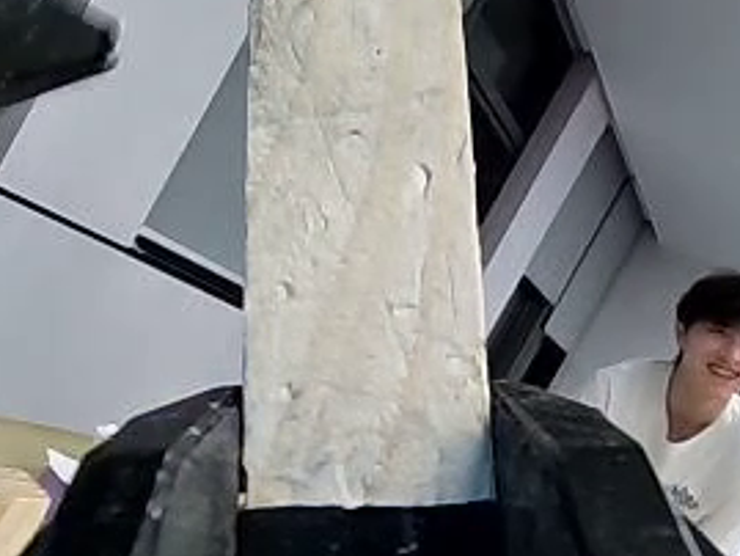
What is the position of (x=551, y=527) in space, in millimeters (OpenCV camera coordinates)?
(15, 20, 67)

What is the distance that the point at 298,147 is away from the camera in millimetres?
101

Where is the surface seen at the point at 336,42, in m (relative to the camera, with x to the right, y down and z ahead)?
(-0.004, -0.029, 0.107)

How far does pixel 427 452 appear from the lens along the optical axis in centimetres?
8.8

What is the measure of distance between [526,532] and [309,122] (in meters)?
0.055

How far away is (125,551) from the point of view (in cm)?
6.1

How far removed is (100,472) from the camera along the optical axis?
0.069m

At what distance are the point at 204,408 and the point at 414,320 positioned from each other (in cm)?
2.6

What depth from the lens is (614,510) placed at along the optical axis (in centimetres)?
6.4

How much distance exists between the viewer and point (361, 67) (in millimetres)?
105

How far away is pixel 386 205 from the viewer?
99 millimetres

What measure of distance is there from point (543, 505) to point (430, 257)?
3.6 centimetres

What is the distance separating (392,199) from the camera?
0.325 feet

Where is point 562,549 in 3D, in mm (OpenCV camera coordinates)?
(15, 21, 64)

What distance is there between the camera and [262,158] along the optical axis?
0.100m

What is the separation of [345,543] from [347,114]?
0.051 meters
